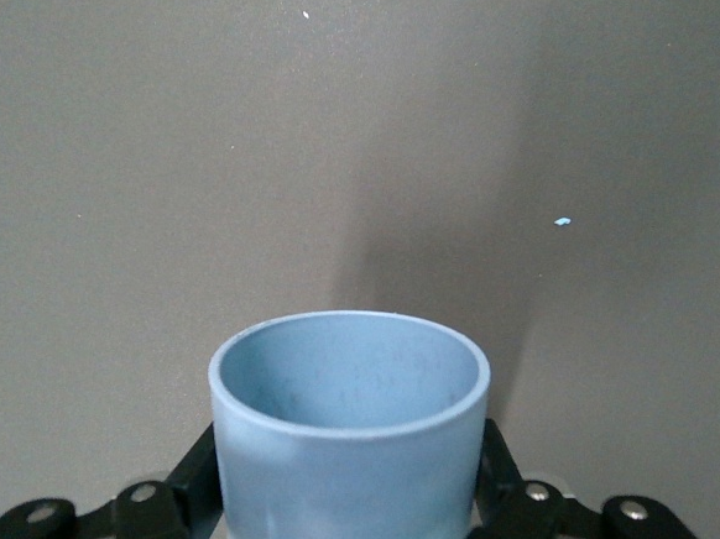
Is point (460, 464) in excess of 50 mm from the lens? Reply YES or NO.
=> YES
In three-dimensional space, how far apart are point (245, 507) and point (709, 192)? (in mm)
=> 251 mm
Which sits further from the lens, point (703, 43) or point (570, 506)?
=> point (703, 43)
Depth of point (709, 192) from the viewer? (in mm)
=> 231 mm
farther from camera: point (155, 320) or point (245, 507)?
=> point (155, 320)
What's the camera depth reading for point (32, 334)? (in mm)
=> 252 mm
